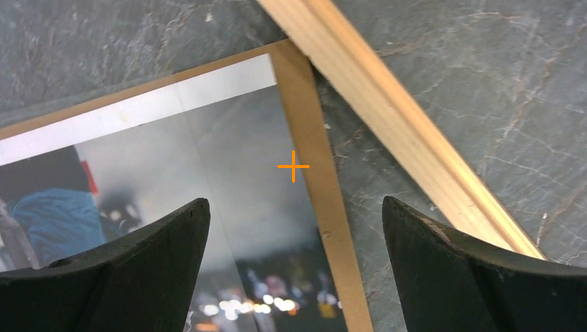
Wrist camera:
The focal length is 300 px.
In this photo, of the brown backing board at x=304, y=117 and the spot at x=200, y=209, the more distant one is the brown backing board at x=304, y=117.
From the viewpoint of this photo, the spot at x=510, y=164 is 6.0 inches away.
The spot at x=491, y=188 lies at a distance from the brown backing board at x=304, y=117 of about 4.2 inches.
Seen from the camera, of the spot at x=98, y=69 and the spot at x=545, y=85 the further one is the spot at x=98, y=69.
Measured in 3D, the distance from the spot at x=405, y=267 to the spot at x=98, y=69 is 7.8 inches.
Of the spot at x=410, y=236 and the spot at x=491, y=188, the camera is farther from the spot at x=491, y=188.
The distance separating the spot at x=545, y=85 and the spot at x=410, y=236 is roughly 4.0 inches.
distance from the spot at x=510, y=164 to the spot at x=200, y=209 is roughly 6.1 inches
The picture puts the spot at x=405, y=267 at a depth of 4.6 inches.
